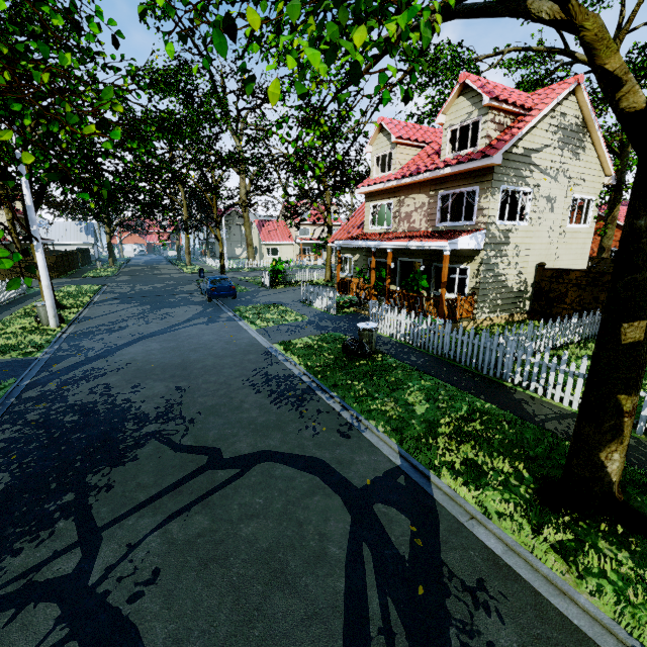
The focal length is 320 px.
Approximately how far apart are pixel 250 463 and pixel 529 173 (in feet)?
47.1

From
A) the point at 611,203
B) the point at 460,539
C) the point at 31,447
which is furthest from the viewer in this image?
the point at 611,203

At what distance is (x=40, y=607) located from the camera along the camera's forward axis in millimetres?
3348

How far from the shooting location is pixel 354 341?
34.9ft

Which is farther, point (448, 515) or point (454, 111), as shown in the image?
point (454, 111)

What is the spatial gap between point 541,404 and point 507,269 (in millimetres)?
7829

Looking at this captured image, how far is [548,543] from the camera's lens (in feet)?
13.3

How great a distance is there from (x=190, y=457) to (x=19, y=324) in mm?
14129

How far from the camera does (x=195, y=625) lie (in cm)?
319

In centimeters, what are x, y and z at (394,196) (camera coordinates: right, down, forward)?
(362, -644, 1642)

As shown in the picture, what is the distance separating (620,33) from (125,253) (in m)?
86.4

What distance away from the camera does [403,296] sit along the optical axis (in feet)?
46.2

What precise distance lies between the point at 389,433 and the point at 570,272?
463 inches

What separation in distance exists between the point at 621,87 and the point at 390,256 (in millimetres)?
10819

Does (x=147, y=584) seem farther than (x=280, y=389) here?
No

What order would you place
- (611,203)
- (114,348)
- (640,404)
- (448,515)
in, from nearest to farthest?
(448,515)
(640,404)
(114,348)
(611,203)

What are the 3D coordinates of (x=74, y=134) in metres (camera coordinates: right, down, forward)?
(-4.75, -3.59, 6.16)

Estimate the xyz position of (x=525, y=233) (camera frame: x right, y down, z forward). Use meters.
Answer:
(8.33, -3.74, 13.37)

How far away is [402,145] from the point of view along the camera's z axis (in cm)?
1602

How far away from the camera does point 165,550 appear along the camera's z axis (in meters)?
3.96

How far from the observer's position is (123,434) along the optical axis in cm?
633

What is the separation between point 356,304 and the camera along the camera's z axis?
672 inches

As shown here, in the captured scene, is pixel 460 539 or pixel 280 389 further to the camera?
pixel 280 389
